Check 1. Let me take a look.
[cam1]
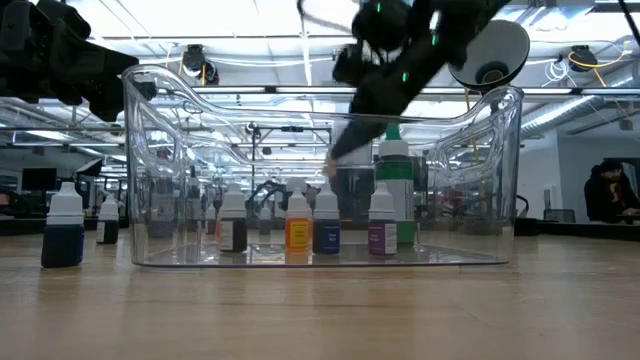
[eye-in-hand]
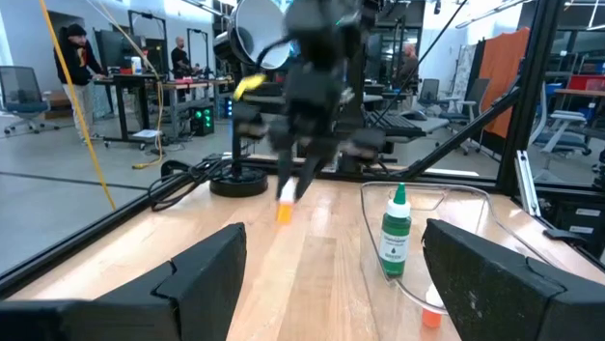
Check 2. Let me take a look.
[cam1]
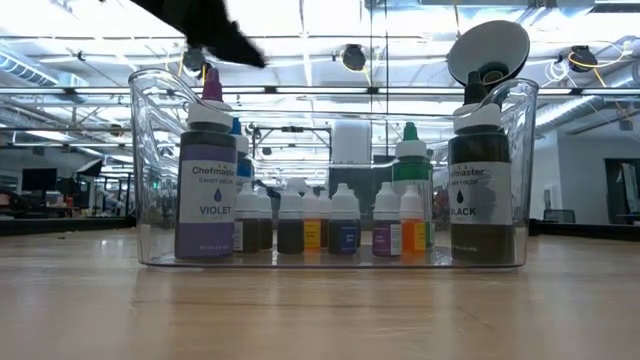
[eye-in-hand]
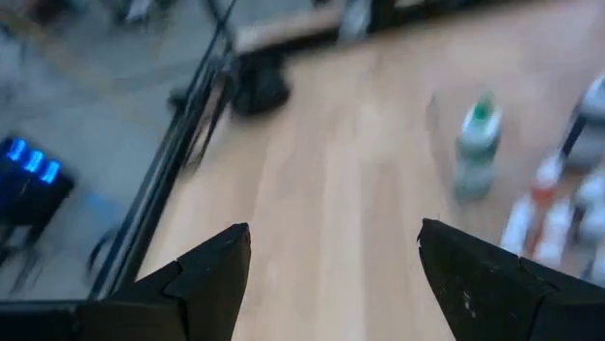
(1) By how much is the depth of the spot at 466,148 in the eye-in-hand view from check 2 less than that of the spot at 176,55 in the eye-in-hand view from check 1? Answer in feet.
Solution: 14.8 feet.
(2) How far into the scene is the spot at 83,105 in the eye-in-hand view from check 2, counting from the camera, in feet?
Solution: Around 9.9 feet.
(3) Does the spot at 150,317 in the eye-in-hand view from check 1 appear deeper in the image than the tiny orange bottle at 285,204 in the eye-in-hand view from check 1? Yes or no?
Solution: No.
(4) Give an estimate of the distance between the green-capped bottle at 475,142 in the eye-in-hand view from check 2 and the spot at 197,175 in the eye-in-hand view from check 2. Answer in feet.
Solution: Around 1.3 feet.
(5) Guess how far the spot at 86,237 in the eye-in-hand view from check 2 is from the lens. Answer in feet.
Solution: Around 5.9 feet.
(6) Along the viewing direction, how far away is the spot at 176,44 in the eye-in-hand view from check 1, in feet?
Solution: Around 16.3 feet.
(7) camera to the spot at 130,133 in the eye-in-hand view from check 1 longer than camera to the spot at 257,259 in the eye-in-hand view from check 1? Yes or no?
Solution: Yes.
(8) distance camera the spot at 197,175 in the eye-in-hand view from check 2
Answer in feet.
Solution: Around 1.7 feet.
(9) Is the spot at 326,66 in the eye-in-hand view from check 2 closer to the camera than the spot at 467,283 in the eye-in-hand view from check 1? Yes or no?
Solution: No.
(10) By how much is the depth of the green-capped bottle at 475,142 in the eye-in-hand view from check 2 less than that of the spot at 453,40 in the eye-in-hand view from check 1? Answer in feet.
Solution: 13.4 feet.
